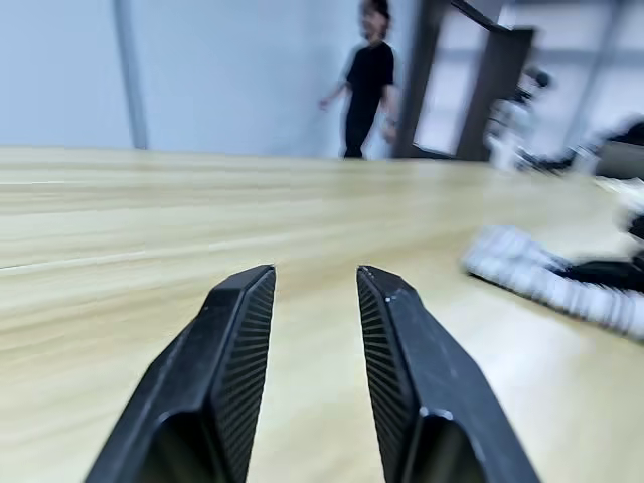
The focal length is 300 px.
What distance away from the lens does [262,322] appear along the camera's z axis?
84 mm

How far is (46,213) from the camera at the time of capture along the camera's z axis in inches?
13.86

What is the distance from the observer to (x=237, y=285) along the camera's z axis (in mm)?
76

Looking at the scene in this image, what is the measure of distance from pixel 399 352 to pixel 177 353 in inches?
1.71

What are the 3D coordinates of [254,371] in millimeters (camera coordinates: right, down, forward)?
(-17, 28, 73)

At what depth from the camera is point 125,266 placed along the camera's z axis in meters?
0.284

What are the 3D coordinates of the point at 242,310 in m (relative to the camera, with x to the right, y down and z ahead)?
(-0.018, 0.012, 0.068)

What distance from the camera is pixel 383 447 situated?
6.7 cm

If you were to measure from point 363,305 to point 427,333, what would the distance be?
28 millimetres

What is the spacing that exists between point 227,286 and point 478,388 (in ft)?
0.191

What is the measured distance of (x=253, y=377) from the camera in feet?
0.237

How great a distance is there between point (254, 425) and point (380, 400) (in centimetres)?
3.1

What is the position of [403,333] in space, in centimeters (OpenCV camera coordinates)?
(1.6, 1.6, 6.2)

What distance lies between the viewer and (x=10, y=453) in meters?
0.138

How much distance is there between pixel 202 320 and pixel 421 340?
0.046 m

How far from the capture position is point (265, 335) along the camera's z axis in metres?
0.086

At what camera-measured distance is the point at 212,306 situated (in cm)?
7.0
